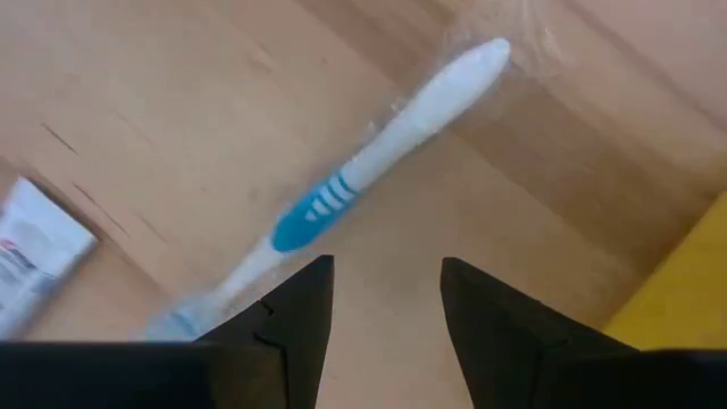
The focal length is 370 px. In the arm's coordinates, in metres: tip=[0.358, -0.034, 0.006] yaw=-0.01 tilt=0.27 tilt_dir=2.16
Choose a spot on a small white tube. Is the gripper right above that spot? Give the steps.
Small white tube: pixel (34, 256)
Spot straight below the gripper: (398, 254)
Error right in the picture ≈ -0.134 m
Error up in the picture ≈ -0.004 m
Picture right, in the arm's axes = (cos(yaw), sin(yaw)) = (cos(-0.01), sin(-0.01)) = (1.000, -0.010)
Picture up, in the arm's axes = (-sin(yaw), cos(yaw)) = (0.010, 1.000)
Move = error right * picture right + error up * picture up = -0.134 * (1.000, -0.010) + (-0.004) * (0.010, 1.000) = (-0.134, -0.003) m
Goal = tip + move = (0.358, -0.034) + (-0.134, -0.003) = (0.224, -0.037) m
Length of the move = sqrt((-0.134)^2 + (-0.003)^2) = 0.134 m
Lined up (within 0.02 m)? 0.134 >= 0.02, so no
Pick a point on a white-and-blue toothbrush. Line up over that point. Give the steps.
White-and-blue toothbrush: pixel (364, 182)
Spot straight below the gripper: (398, 254)
Error right in the picture ≈ -0.011 m
Error up in the picture ≈ 0.025 m
Picture right, in the arm's axes = (cos(yaw), sin(yaw)) = (cos(-0.01), sin(-0.01)) = (1.000, -0.010)
Picture up, in the arm's axes = (-sin(yaw), cos(yaw)) = (0.010, 1.000)
Move = error right * picture right + error up * picture up = -0.011 * (1.000, -0.010) + 0.025 * (0.010, 1.000) = (-0.011, 0.025) m
Goal = tip + move = (0.358, -0.034) + (-0.011, 0.025) = (0.347, -0.009) m
Length of the move = sqrt((-0.011)^2 + 0.025^2) = 0.027 m
Lined up before moving (within 0.02 m)? 0.027 >= 0.02, so no
